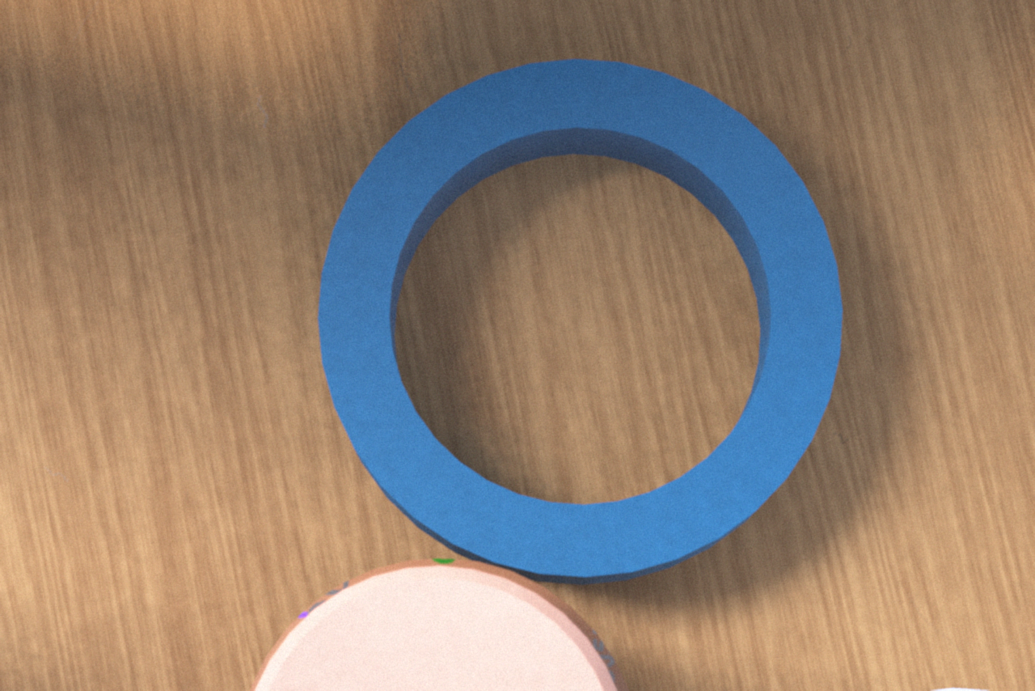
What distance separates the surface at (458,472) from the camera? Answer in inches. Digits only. 20.9
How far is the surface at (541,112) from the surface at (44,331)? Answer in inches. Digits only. 4.5
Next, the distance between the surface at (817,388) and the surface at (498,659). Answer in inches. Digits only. 5.7
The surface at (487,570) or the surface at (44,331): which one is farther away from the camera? surface at (44,331)
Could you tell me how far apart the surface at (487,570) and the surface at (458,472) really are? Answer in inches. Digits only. 4.1
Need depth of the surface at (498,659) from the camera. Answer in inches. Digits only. 16.0
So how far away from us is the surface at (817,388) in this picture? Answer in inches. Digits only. 21.0
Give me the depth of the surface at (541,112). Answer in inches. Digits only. 21.3
